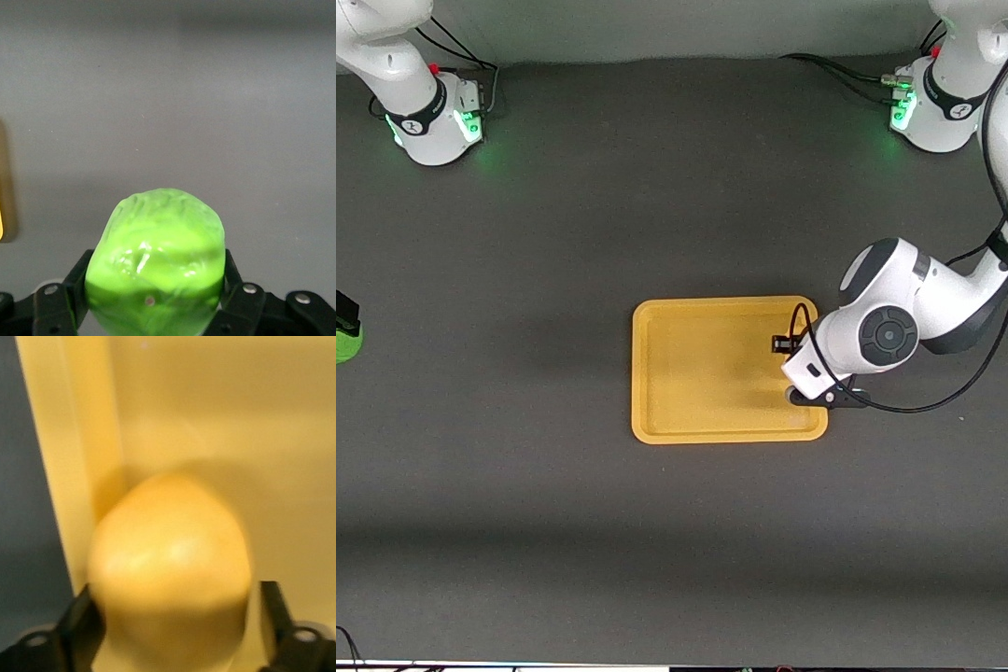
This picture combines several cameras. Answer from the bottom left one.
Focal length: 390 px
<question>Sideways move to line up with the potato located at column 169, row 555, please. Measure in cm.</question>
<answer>Left by 0.2 centimetres.</answer>
